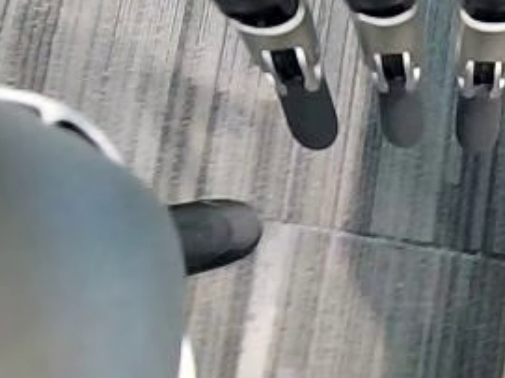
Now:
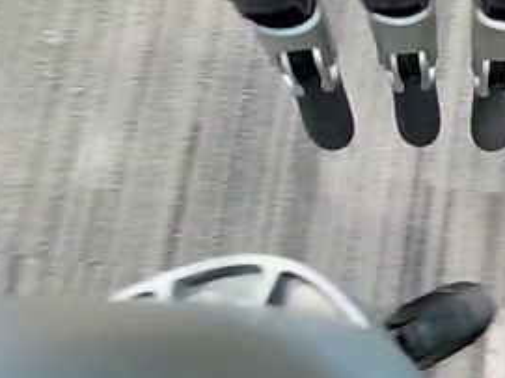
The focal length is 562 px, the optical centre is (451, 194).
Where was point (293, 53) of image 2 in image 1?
on the gripper
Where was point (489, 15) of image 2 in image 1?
on the gripper
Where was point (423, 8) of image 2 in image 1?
on the gripper
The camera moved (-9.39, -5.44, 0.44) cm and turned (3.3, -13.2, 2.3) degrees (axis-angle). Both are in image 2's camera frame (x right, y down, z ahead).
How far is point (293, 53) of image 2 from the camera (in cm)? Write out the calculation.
Same point in image 1: it moves with the camera, so can't triangulate
Estimated depth ≈ 13.9 cm
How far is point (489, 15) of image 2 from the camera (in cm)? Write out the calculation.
Same point in image 1: it moves with the camera, so can't triangulate
Estimated depth ≈ 14.1 cm
